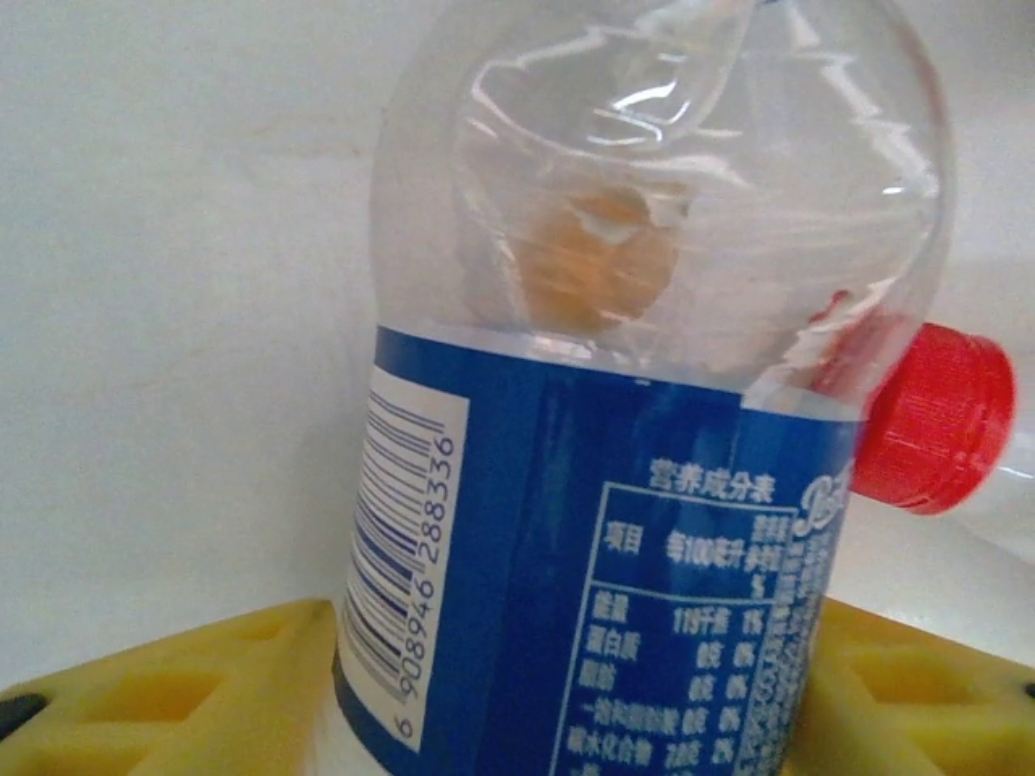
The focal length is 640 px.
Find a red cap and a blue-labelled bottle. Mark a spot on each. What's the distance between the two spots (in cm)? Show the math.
Red cap: at (935, 435), depth: about 9.2 cm
Blue-labelled bottle: at (644, 202), depth: about 10.4 cm
Offset in the image plane: about 5.5 cm
Depth offset = 10.4 - 9.2 = 1.2 cm
Total distance = sqrt(offset in the image plane^2 + depth offset^2) = sqrt(5.5^2 + 1.2^2) = 5.6 cm
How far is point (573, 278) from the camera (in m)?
0.10
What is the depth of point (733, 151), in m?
0.11
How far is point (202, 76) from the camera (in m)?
0.10
